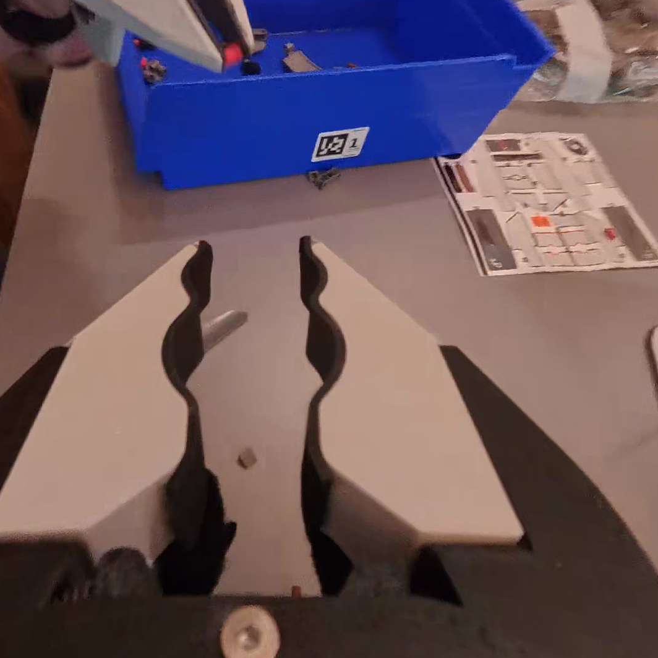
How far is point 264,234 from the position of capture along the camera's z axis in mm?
360

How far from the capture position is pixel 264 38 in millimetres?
453

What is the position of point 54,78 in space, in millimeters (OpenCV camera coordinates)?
(-238, -217, 384)

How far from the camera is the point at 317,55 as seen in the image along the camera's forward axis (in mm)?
467

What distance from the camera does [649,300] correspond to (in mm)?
411

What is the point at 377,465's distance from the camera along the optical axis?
7.5 cm

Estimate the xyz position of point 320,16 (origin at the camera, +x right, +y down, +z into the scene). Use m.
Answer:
(-0.012, -0.310, 0.474)

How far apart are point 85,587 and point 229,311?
10.43 inches

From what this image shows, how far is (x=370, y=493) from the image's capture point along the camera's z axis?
7.1 cm

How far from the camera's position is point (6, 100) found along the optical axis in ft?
1.881

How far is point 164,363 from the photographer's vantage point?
0.086 m

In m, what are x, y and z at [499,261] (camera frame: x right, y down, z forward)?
(0.124, -0.053, 0.397)

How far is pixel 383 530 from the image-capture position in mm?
70
